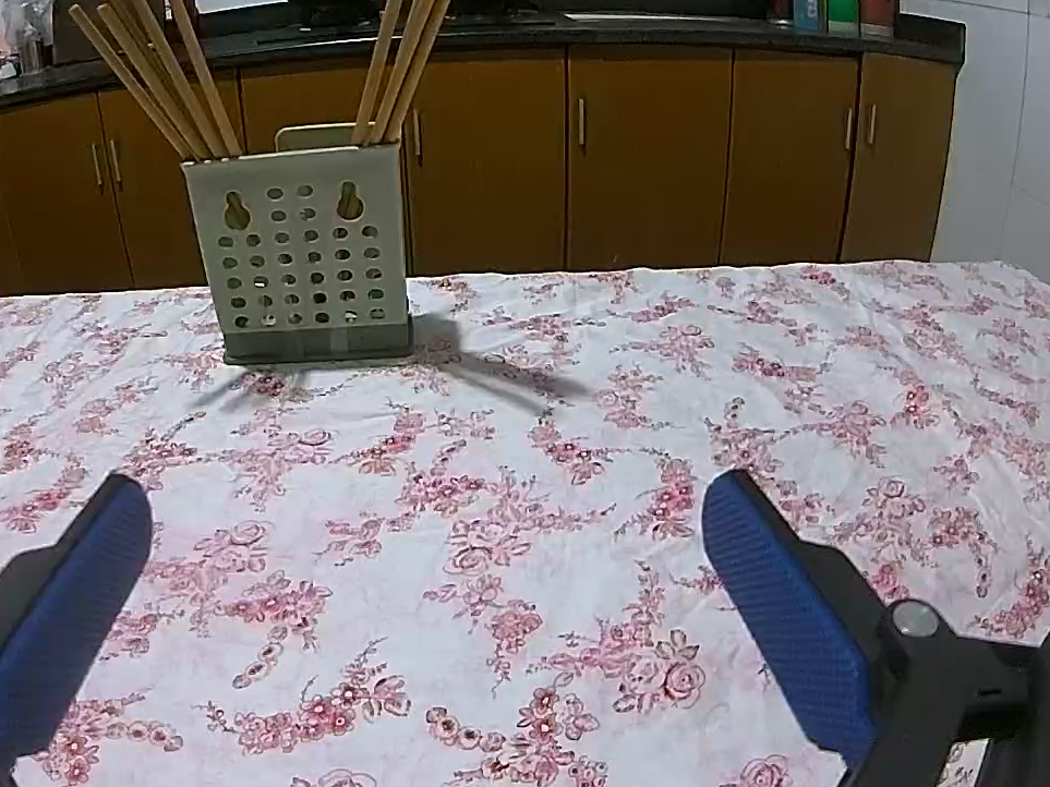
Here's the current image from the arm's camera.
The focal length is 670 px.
The width across the pale perforated utensil holder seen at 297,227 works out to 131 mm.
The direct distance between the pale perforated utensil holder seen at 297,227 and the floral cloth seen at 430,709 works out to 285 mm.
Depth comparison of the pale perforated utensil holder seen at 297,227 and the floral cloth seen at 430,709: the farther is the pale perforated utensil holder.
The distance from the camera to the wooden chopstick seen at 229,137 is 376 mm.
